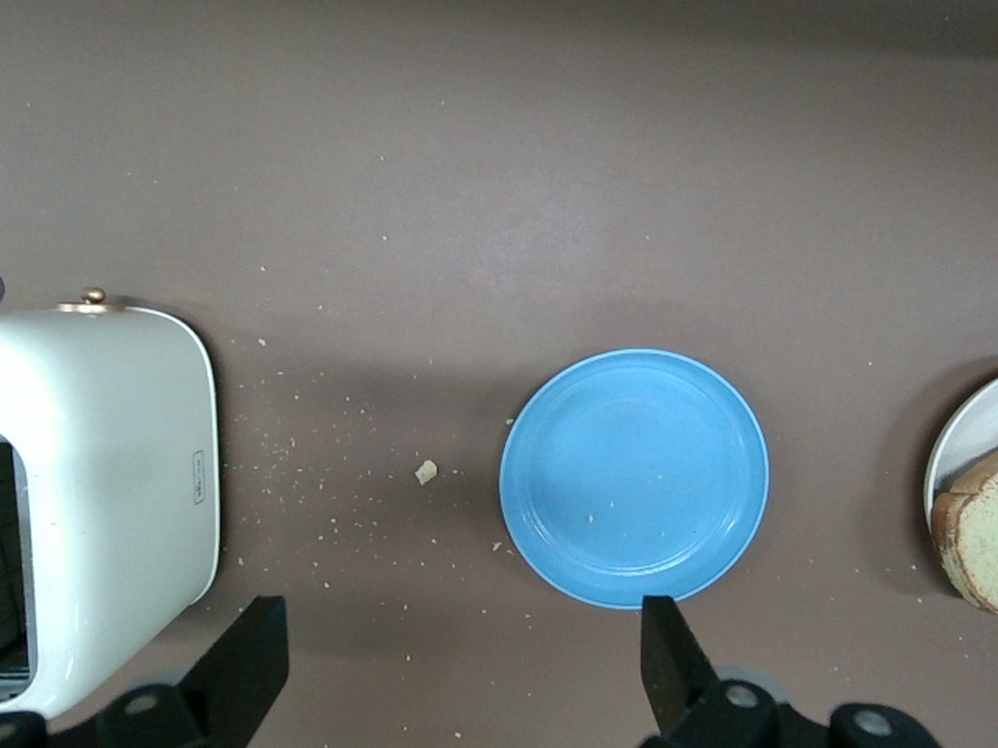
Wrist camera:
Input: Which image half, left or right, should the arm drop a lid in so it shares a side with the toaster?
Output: Left.
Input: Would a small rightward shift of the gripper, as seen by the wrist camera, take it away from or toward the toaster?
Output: Away from.
